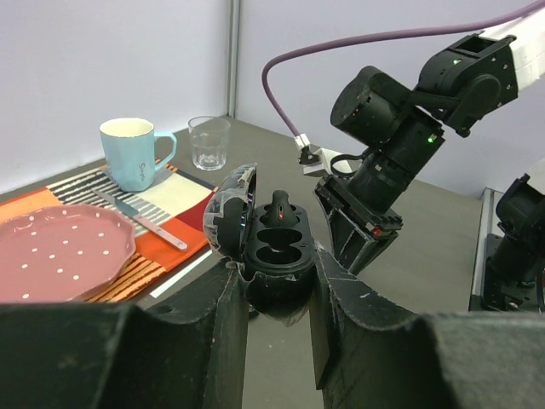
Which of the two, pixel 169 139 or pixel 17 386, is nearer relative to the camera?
pixel 17 386

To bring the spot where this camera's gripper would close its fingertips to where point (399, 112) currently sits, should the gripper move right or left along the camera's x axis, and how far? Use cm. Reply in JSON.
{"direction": "right", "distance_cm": 12.1}

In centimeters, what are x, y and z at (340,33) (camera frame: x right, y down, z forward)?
(14.8, -40.1, 77.4)

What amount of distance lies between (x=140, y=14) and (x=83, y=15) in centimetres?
12.2

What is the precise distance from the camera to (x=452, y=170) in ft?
2.569

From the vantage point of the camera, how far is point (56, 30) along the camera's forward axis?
558 millimetres

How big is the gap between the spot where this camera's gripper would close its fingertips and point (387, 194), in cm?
25.6

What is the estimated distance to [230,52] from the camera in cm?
93.2

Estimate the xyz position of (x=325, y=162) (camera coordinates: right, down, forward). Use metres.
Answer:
(0.063, -0.055, 0.431)

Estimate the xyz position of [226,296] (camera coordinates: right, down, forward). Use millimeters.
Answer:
(-13, 23, 84)

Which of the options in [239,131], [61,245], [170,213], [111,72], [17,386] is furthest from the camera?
[239,131]

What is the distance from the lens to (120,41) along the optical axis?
0.658m

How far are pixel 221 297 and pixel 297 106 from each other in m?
0.880

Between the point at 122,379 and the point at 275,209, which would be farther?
the point at 275,209

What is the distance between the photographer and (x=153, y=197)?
57.7cm

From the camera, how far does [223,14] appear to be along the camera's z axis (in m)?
0.869

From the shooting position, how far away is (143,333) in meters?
0.038

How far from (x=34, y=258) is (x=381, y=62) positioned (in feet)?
2.462

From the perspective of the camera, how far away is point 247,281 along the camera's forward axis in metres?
0.111

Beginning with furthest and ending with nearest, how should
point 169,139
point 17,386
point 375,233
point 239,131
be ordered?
point 239,131, point 169,139, point 375,233, point 17,386

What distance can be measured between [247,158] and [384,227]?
45.0 cm

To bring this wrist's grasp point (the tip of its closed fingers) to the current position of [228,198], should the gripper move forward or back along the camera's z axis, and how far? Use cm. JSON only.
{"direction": "back", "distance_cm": 4.3}

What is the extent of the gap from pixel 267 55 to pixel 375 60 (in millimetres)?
301

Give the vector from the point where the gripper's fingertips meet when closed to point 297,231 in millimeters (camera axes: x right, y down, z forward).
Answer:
(7, -9, -23)

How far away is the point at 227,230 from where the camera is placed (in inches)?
4.19

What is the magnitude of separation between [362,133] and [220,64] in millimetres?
715

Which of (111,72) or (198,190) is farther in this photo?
(111,72)
